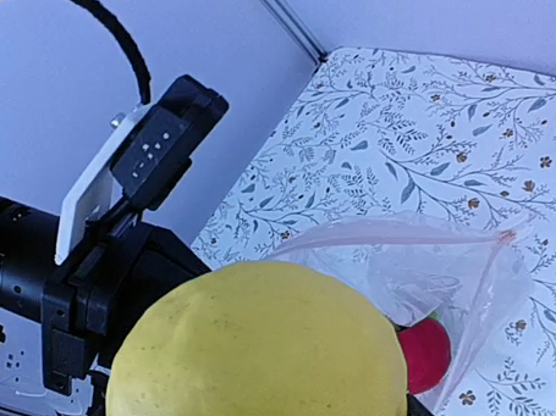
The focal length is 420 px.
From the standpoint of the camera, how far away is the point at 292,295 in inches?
3.27

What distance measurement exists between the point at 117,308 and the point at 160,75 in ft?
2.03

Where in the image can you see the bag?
(436, 271)

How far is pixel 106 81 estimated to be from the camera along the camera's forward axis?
641 mm

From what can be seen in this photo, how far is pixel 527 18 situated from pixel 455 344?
0.42m

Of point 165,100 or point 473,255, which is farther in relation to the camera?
point 473,255

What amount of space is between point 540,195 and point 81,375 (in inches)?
19.17

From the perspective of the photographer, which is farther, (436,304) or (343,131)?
(343,131)

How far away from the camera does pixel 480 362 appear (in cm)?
38.4

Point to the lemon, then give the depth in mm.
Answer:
[259,381], 70 mm

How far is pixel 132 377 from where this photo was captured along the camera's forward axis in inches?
2.90

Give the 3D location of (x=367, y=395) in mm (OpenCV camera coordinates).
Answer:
(18, 37, 75)

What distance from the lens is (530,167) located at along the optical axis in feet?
1.48

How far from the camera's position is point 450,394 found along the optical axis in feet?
1.27

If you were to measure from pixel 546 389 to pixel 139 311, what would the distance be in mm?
386

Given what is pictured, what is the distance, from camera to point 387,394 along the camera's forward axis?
78mm

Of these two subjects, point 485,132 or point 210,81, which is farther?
point 210,81

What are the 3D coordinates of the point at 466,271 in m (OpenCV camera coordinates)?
(0.216, 0.072, 0.443)

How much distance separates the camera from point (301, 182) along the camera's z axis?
68.8cm
